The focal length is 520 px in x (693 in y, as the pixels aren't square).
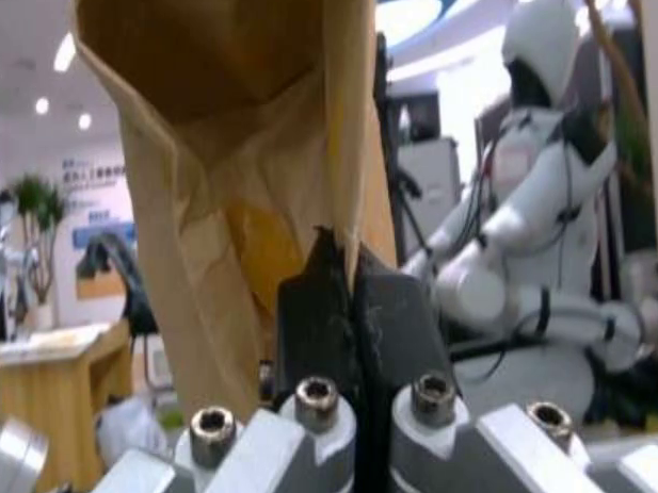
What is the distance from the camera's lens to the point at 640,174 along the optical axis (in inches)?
88.17

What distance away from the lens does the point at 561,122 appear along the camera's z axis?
1.105 meters

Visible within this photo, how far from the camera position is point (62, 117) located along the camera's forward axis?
6.145m

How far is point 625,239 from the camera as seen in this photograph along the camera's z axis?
2.376m

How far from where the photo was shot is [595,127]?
107.7 centimetres

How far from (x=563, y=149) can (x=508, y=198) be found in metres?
0.149

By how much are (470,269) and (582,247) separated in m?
0.324

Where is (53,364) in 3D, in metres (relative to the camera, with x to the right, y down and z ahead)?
(-1.075, 0.347, 1.948)

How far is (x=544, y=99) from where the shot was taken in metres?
1.260

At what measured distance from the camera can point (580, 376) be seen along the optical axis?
1.166m

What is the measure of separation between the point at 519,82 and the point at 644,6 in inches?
35.56

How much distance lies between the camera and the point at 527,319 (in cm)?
103.6

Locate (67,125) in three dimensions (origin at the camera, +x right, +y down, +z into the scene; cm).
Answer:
(-319.0, -111.1, 616.5)

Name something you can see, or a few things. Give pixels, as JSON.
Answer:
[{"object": "paper wall", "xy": [240, 97]}]
